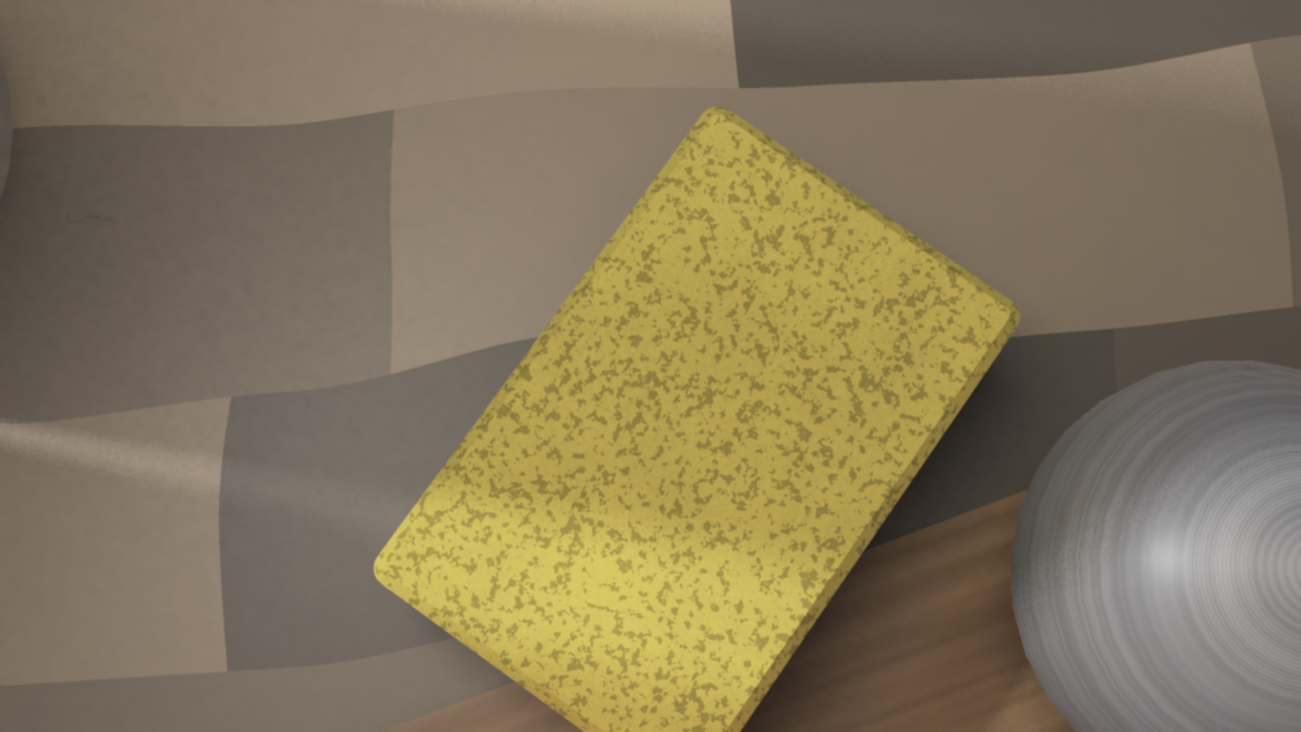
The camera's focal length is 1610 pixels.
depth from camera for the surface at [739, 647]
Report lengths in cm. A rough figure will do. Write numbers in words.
Twenty-five centimetres.
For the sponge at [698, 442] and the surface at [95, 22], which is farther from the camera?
The surface at [95, 22].
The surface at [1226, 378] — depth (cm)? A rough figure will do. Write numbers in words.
Twenty-five centimetres.
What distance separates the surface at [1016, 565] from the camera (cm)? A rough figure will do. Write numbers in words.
Twenty-six centimetres.
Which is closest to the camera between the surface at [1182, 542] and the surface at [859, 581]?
The surface at [1182, 542].
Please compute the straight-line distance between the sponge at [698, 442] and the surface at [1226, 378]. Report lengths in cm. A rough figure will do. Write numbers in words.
Eight centimetres.
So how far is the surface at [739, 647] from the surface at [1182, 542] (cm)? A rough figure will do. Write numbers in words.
Seven centimetres.
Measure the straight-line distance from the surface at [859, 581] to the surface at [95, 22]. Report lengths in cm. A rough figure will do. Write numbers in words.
Eighteen centimetres.
